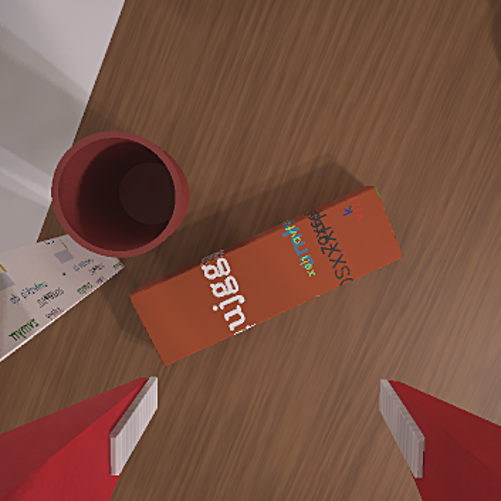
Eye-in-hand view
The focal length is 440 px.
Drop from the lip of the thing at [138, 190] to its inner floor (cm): 7.3 centimetres
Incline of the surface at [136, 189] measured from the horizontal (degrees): 0°
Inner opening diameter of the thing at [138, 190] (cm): 4.3 centimetres
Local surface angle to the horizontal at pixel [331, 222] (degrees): 0°
